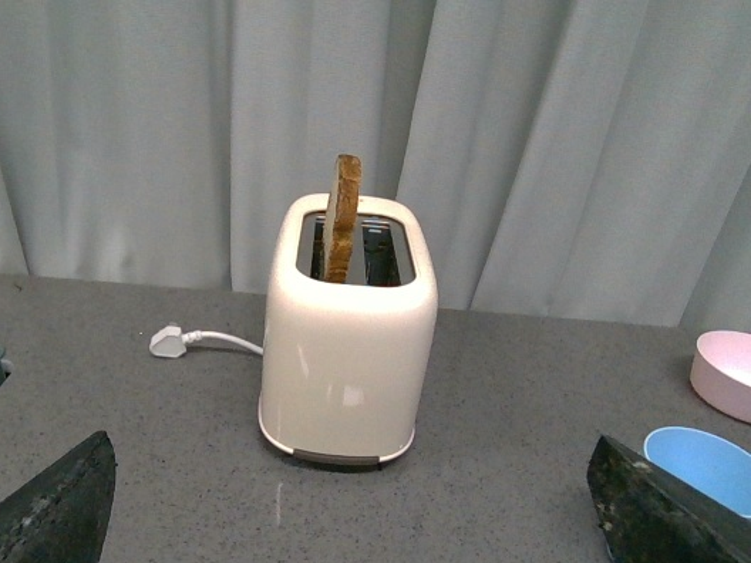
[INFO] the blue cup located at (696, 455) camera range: 0.402 m
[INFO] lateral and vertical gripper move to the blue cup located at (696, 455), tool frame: 0.278 m to the right; 0.198 m down
